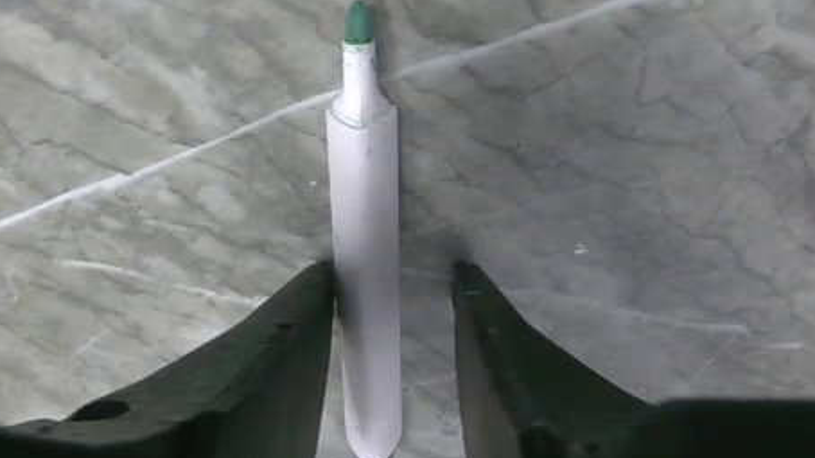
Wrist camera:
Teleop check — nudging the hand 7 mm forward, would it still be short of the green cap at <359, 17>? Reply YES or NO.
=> YES
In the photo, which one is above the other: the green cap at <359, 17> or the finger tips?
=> the green cap at <359, 17>
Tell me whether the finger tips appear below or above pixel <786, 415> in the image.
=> above
